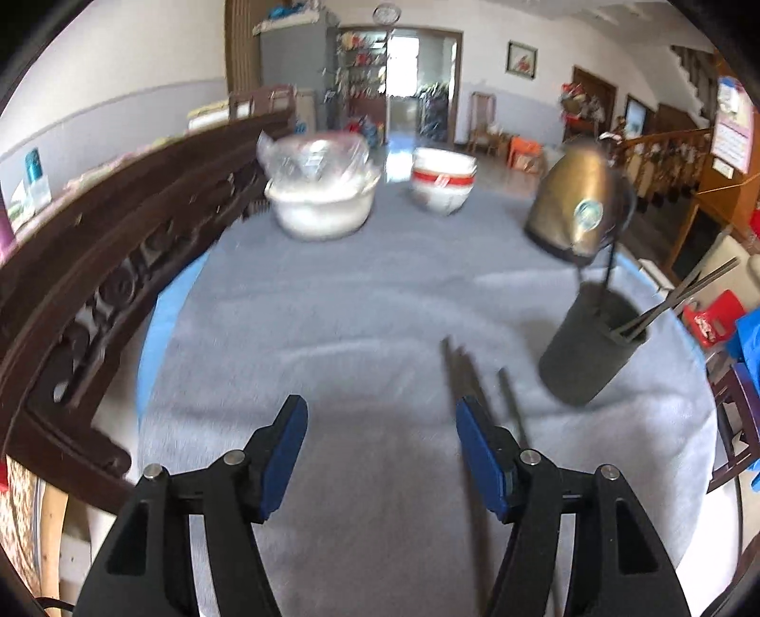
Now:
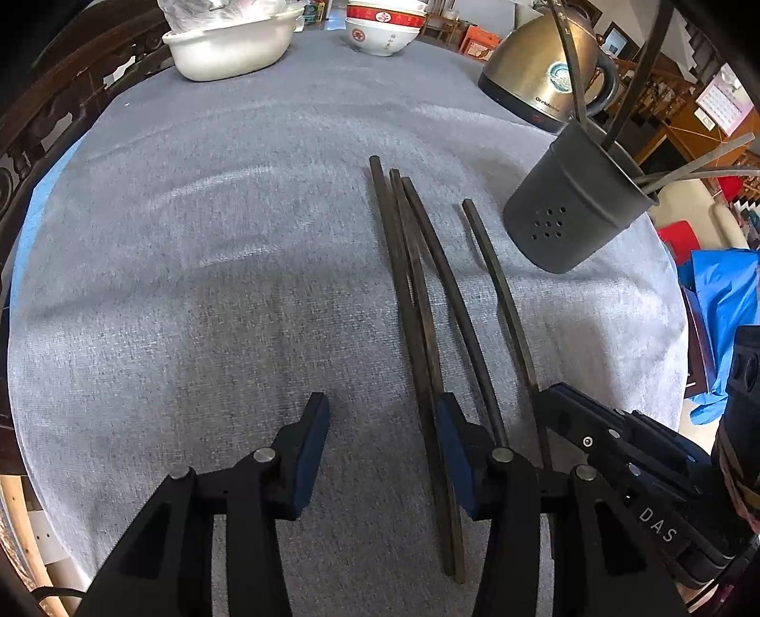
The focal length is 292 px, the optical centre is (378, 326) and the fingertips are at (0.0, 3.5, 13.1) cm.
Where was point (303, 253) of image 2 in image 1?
[401, 408]
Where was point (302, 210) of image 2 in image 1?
[398, 377]
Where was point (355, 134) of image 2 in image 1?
[430, 313]
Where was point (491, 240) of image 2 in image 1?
[528, 390]
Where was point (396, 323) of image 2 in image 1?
[458, 454]
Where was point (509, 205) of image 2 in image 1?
[543, 358]
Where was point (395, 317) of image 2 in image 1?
[458, 450]
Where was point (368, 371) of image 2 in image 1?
[437, 486]
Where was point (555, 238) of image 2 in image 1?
[575, 379]
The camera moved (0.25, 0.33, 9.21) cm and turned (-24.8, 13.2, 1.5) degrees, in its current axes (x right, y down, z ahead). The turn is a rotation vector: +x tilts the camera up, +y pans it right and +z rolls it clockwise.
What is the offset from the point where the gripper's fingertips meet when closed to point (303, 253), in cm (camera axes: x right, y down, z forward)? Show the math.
Same point in image 1: (401, 408)
Lens distortion: too large to triangulate
Depth ~ 14.7 cm
Right of the camera ~ -4.0 cm
Down from the camera ~ -3.8 cm
Offset = (right, down, depth) - fingertips = (-4.0, -3.8, 14.7) - (0.0, 3.5, 13.1) = (-4.0, -7.3, 1.6) cm
Would closing now pinch that exact spot? no
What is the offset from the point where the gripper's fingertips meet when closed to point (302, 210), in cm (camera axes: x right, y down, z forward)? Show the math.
Same point in image 1: (398, 377)
Lens distortion: too large to triangulate
Depth ~ 15.7 cm
Right of the camera ~ -4.5 cm
Down from the camera ~ -6.8 cm
Offset = (right, down, depth) - fingertips = (-4.5, -6.8, 15.7) - (0.0, 3.5, 13.1) = (-4.5, -10.3, 2.6) cm
Would closing now pinch that exact spot? no
